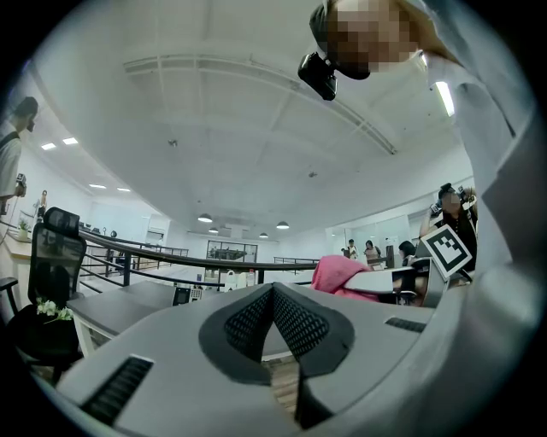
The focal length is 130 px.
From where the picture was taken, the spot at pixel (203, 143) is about 277.5 centimeters away.
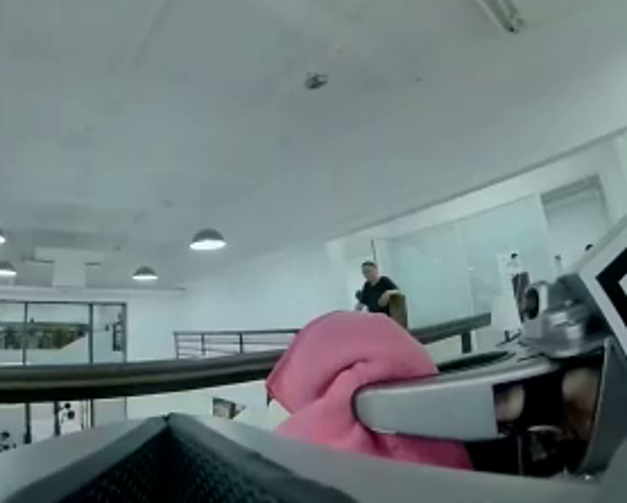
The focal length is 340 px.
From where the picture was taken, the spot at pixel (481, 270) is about 536.6 centimeters away.
